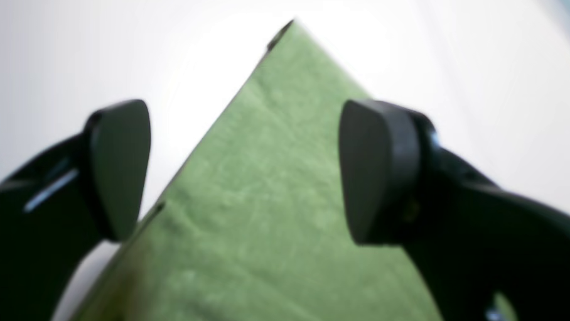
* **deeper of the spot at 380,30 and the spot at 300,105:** the spot at 380,30
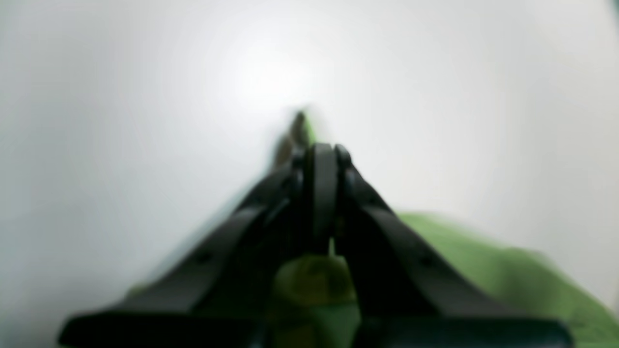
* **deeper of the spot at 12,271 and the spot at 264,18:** the spot at 264,18
